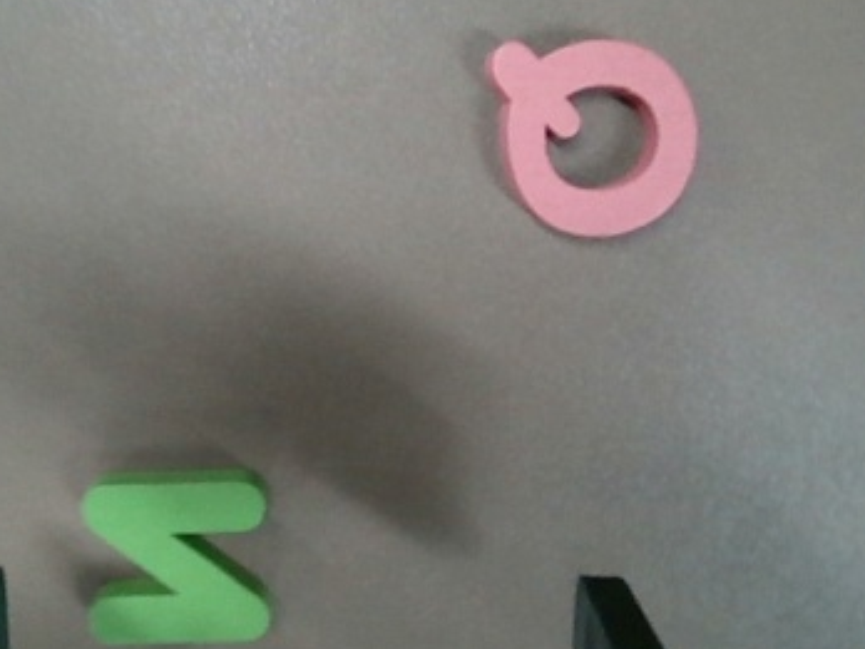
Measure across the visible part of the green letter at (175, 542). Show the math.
Real span ≈ 3.1 cm
Endpoints: (172, 473), (180, 642)
Apparent span = √((180 - 172)² + (642 - 473)²) = 169 px
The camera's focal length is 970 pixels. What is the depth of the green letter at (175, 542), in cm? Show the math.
Distance from the camera = focal length × real span / apparent span = 970 × 3.1 / 169 = 17.8 cm
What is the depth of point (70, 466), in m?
0.17
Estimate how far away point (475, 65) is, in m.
0.17
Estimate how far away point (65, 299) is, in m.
0.17
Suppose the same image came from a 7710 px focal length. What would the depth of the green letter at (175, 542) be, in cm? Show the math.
Distance from the camera = focal length × real span / apparent span = 7710 × 3.1 / 169 = 141.4 cm
